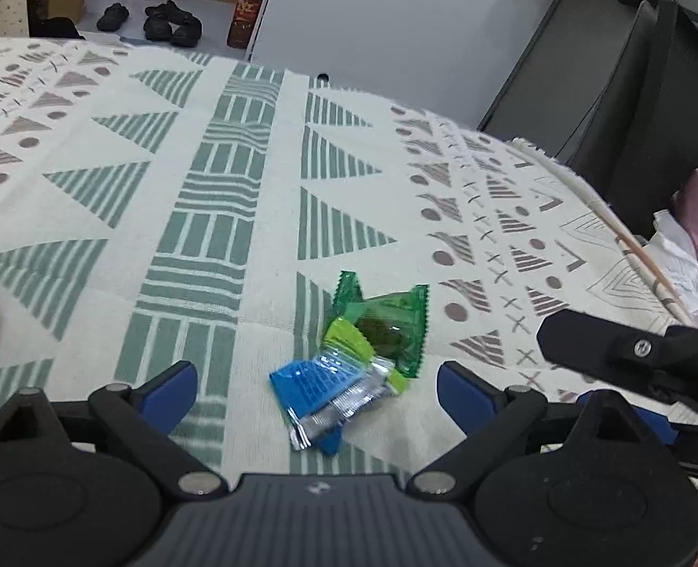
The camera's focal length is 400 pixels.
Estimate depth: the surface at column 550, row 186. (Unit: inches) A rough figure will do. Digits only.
17

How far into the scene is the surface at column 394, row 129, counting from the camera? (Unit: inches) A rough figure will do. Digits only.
15

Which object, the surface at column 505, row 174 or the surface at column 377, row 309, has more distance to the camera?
surface at column 505, row 174

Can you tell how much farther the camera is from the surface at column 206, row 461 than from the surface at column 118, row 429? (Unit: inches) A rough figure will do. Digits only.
3

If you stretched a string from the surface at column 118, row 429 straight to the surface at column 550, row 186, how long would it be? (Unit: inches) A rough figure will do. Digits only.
19

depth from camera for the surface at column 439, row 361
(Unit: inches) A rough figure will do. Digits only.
9

